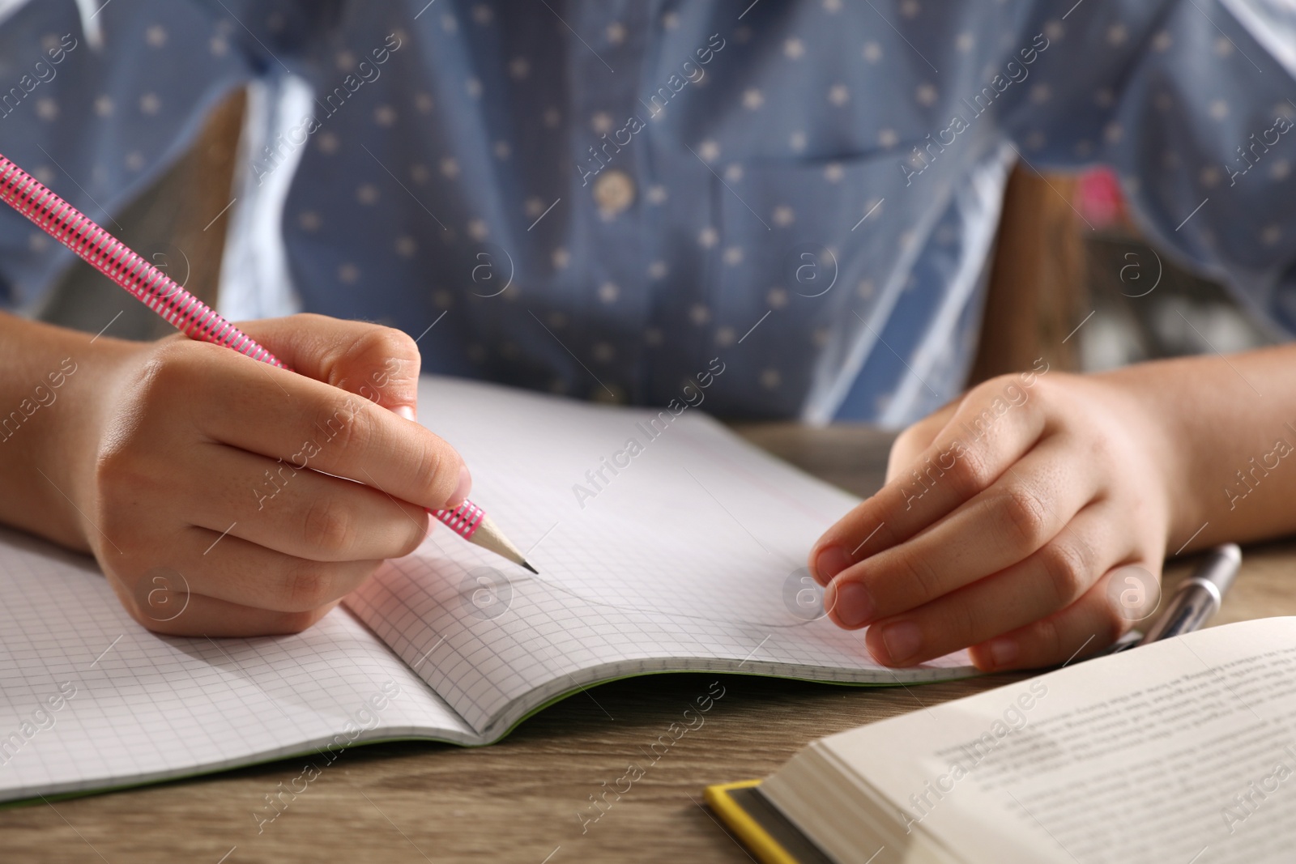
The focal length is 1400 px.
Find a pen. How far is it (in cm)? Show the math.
Pixel: (1198, 595)
Endpoints: (1146, 644), (1239, 548)
Span in the image = √((1239 − 1146)² + (644 − 548)²) = 134 px
True span ≈ 3.3 cm
Distance = focal length × true span ÷ span in the image = 1400 × 3.3 ÷ 134 = 34.5 cm
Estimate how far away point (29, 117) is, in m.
0.512
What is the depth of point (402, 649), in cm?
31.0
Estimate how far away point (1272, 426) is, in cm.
42.1
